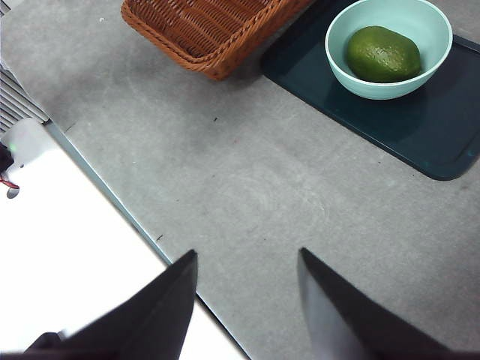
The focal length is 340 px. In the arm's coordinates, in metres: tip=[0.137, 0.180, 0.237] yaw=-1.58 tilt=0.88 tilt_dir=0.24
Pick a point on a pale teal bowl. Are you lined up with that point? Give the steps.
Pale teal bowl: at (337, 60)
Where the gripper would land if lowered vertically: (309, 316)
Error right in the picture ≈ 0.055 m
Error up in the picture ≈ 0.258 m
Picture right, in the arm's axes = (cos(yaw), sin(yaw)) = (cos(-1.58), sin(-1.58)) = (-0.009, -1.000)
Picture up, in the arm's axes = (-sin(yaw), cos(yaw)) = (1.000, -0.009)
Move = error right · picture right + error up · picture up = 0.055 · (-0.009, -1.000) + 0.258 · (1.000, -0.009) = (0.258, -0.057) m
New position = tip + move = (0.137, 0.180) + (0.258, -0.057) = (0.395, 0.123) m
Length of the move = √(0.258² + (-0.057)²) = 0.264 m
Lined up (within 0.02 m)? 0.264 ≥ 0.02, so no
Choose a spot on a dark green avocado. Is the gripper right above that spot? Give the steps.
Dark green avocado: at (382, 53)
Where the gripper would land if lowered vertically: (309, 316)
Error right in the picture ≈ 0.097 m
Error up in the picture ≈ 0.242 m
Picture right, in the arm's axes = (cos(yaw), sin(yaw)) = (cos(-1.58), sin(-1.58)) = (-0.009, -1.000)
Picture up, in the arm's axes = (-sin(yaw), cos(yaw)) = (1.000, -0.009)
Move = error right · picture right + error up · picture up = 0.097 · (-0.009, -1.000) + 0.242 · (1.000, -0.009) = (0.241, -0.099) m
New position = tip + move = (0.137, 0.180) + (0.241, -0.099) = (0.378, 0.081) m
Length of the move = √(0.241² + (-0.099)²) = 0.261 m
Lined up (within 0.02 m)? 0.261 ≥ 0.02, so no
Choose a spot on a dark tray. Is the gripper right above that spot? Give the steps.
Dark tray: at (442, 136)
Where the gripper would land if lowered vertically: (309, 316)
Error right in the picture ≈ 0.146 m
Error up in the picture ≈ 0.169 m
Picture right, in the arm's axes = (cos(yaw), sin(yaw)) = (cos(-1.58), sin(-1.58)) = (-0.009, -1.000)
Picture up, in the arm's axes = (-sin(yaw), cos(yaw)) = (1.000, -0.009)
Move = error right · picture right + error up · picture up = 0.146 · (-0.009, -1.000) + 0.169 · (1.000, -0.009) = (0.168, -0.148) m
New position = tip + move = (0.137, 0.180) + (0.168, -0.148) = (0.305, 0.032) m
Length of the move = √(0.168² + (-0.148)²) = 0.224 m
Lined up (within 0.02 m)? 0.224 ≥ 0.02, so no
